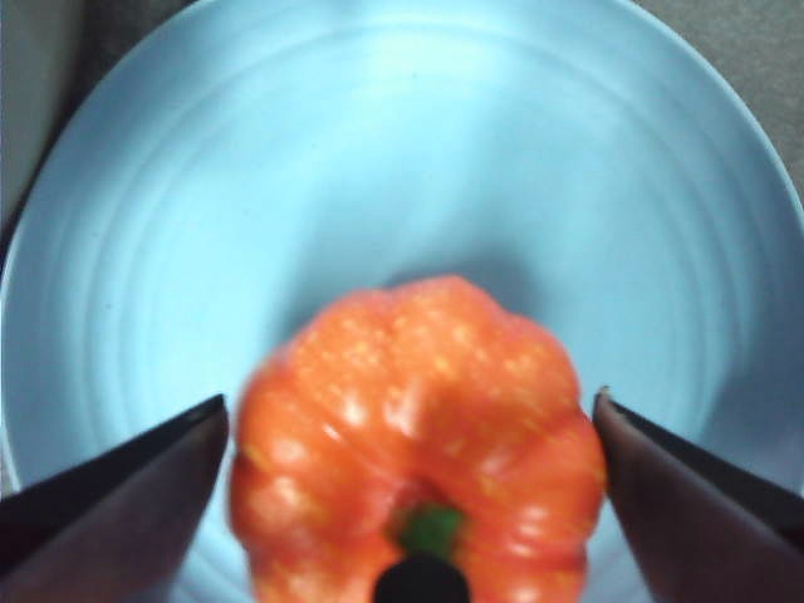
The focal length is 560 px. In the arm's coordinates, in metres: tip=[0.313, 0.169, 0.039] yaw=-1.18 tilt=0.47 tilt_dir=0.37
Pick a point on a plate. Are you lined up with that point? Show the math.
Plate: at (376, 152)
Where the gripper would land: (411, 409)
Offset right in the picture ≈ -0.011 m
Offset up in the picture ≈ 0.071 m
Picture right, in the arm's axes = (cos(yaw), sin(yaw)) = (cos(-1.18), sin(-1.18)) = (0.381, -0.925)
Picture up, in the arm's axes = (-sin(yaw), cos(yaw)) = (0.925, 0.381)
Move = offset right · picture right + offset up · picture up = -0.011 · (0.381, -0.925) + 0.071 · (0.925, 0.381) = (0.061, 0.037) m
Target = tip + move = (0.313, 0.169) + (0.061, 0.037) = (0.374, 0.206) m
Distance to move = √(0.061² + 0.037²) = 0.071 m
Lined up (within 0.02 m)? 0.071 ≥ 0.02, so no
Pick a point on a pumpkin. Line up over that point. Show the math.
Pumpkin: at (422, 377)
Where the gripper would land: (411, 409)
Offset right in the picture ≈ 0.002 m
Offset up in the picture ≈ 0.009 m
Picture right, in the arm's axes = (cos(yaw), sin(yaw)) = (cos(-1.18), sin(-1.18)) = (0.381, -0.925)
Picture up, in the arm's axes = (-sin(yaw), cos(yaw)) = (0.925, 0.381)
Move = offset right · picture right + offset up · picture up = 0.002 · (0.381, -0.925) + 0.009 · (0.925, 0.381) = (0.009, 0.002) m
Target = tip + move = (0.313, 0.169) + (0.009, 0.002) = (0.322, 0.171) m
Distance to move = √(0.009² + 0.002²) = 0.009 m
Lined up to begin with (within 0.02 m)? 0.009 < 0.02, so yes
